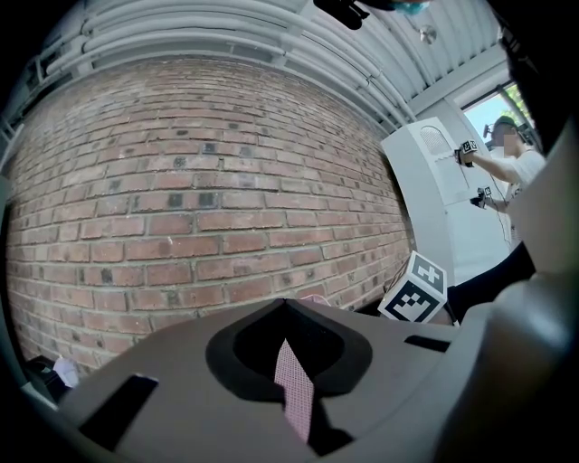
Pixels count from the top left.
The camera's distance to the surface at 320,153 comes out to 55.5 cm.
The camera sees the surface at 210,221 at a depth of 31.1 cm.
Between the surface at 194,229 and the surface at 262,141, the lens is nearest to the surface at 194,229.
The real-world distance between the surface at 213,118 and the surface at 194,229 is approximately 40.2 cm.
The distance separating the surface at 363,113 and the surface at 262,141 is roughly 162.2 cm.
The segment joining the surface at 320,153 and the surface at 260,262 has a length of 53.0 cm.
